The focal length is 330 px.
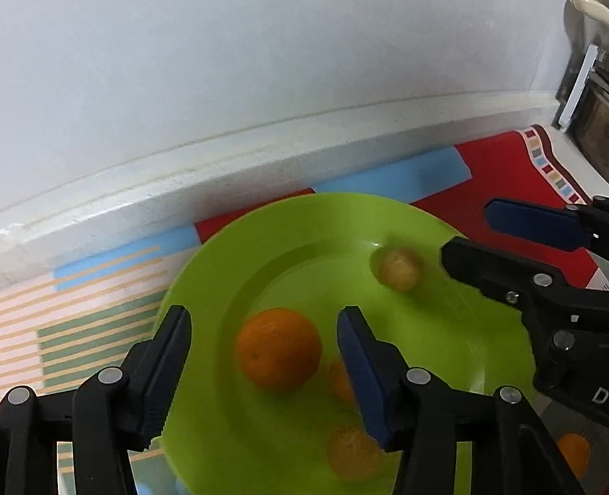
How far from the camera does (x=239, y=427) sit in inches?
5.53

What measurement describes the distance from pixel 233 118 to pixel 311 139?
0.192 feet

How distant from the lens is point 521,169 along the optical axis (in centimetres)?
29.2

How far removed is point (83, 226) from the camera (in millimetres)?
171

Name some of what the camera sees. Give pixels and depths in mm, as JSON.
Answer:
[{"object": "green plate", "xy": [214, 471], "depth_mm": 120}, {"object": "large orange", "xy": [278, 348], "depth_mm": 139}]

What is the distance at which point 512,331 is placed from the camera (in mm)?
172

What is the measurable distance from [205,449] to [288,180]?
0.175 m

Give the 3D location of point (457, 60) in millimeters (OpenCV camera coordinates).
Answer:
(141, -161, 236)

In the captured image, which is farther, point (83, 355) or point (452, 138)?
point (452, 138)

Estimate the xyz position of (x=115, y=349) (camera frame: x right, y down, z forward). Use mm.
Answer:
(-107, 61, 161)

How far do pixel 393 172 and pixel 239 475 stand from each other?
233 mm

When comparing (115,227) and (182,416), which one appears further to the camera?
(115,227)

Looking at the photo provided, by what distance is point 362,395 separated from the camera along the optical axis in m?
0.088

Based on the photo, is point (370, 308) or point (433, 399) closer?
point (433, 399)

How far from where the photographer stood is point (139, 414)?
0.221 feet

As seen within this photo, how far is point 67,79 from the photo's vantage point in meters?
0.115

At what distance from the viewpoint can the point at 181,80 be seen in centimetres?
15.1

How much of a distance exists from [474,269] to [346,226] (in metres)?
0.106
